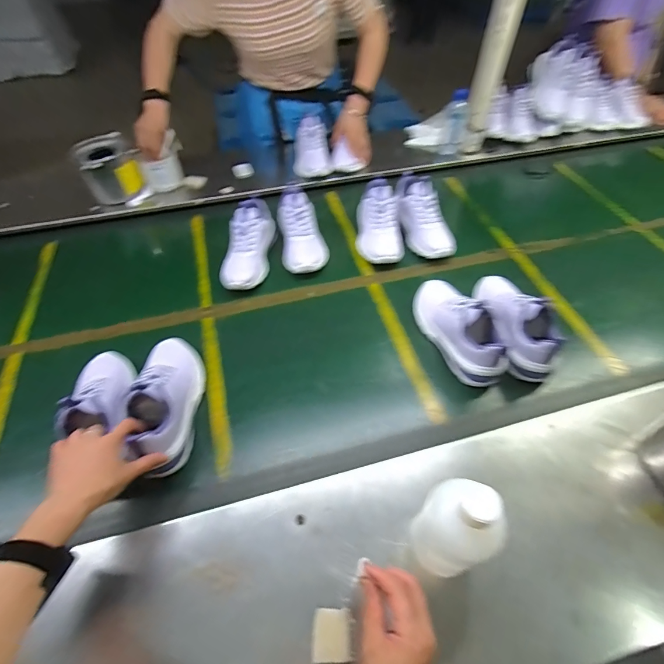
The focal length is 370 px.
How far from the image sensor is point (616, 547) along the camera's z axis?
47.8 cm

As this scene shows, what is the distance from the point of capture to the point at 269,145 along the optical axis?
46.01 inches

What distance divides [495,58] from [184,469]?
46.12 inches

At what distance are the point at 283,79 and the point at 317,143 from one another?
20.0 centimetres

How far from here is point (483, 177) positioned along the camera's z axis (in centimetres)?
122.7

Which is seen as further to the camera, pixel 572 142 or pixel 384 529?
pixel 572 142

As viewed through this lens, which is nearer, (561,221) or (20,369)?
(20,369)

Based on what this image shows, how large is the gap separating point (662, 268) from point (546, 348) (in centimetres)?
50.7

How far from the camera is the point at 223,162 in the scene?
103.6 cm

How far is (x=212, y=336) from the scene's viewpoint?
0.710 metres

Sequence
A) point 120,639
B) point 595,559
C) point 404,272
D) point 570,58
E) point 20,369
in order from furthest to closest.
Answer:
point 570,58 > point 404,272 > point 20,369 > point 595,559 > point 120,639

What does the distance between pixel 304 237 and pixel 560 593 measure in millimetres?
736

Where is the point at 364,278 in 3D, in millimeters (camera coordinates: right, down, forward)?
(71, -117, 814)

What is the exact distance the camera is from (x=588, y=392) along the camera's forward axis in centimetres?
62.3

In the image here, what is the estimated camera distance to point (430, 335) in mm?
697

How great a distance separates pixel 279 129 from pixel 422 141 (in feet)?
1.456

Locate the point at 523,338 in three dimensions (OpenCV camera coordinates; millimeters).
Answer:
(321, 10, 621)

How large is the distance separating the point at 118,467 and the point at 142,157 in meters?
0.810

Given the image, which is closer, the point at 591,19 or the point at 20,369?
the point at 20,369

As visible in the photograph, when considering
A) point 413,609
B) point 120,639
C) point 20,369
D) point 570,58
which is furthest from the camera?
point 570,58

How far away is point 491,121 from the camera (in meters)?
1.086

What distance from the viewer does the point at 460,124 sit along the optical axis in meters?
1.055

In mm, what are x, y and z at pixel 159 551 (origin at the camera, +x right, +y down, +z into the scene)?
(-219, 278, 470)
